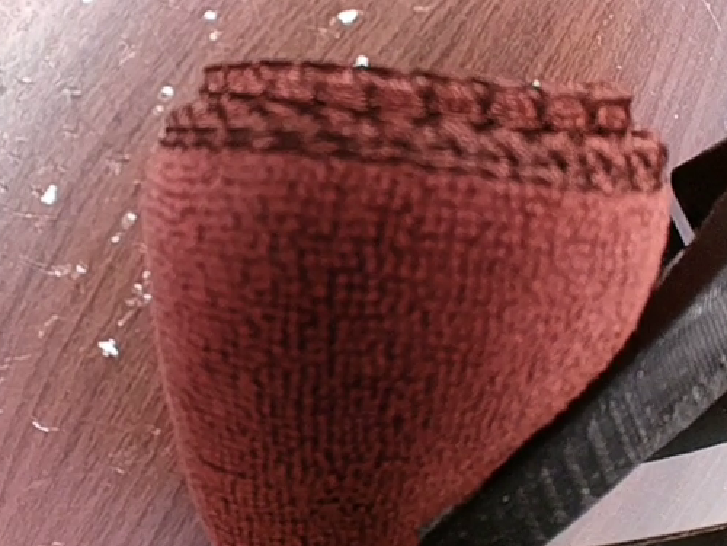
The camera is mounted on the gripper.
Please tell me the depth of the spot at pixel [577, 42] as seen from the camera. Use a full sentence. The range from the camera to the spot at pixel [577, 42] is 10.2 cm.
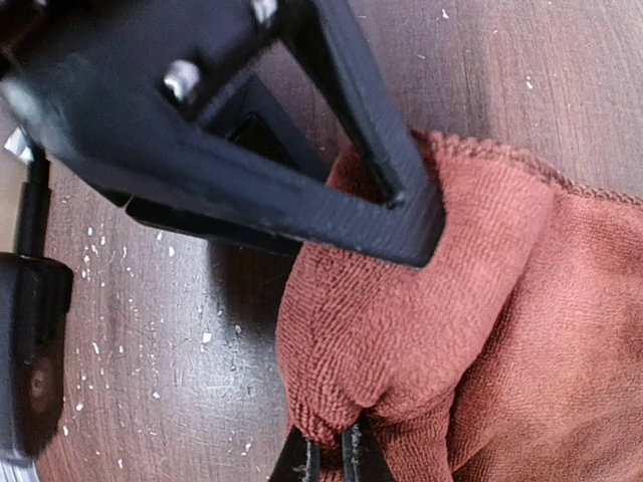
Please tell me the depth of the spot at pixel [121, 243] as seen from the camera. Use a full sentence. The range from the camera to the spot at pixel [121, 243] is 14.5 cm.
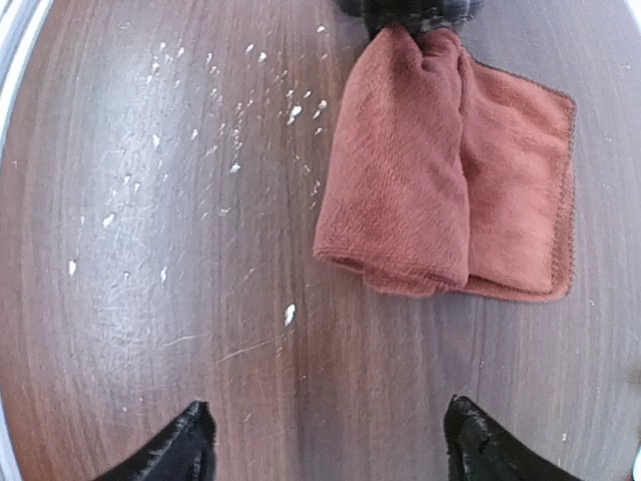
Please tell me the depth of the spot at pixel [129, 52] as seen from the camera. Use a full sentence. The range from the camera to the spot at pixel [129, 52] is 15.7 cm.
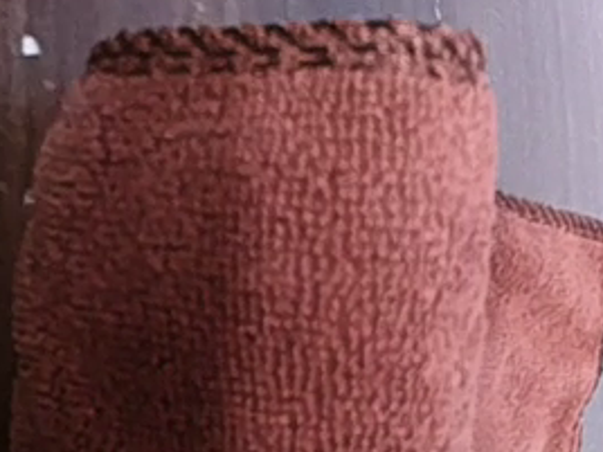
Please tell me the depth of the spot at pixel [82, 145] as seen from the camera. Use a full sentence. The range from the camera to the spot at pixel [82, 145] is 7.9 cm.
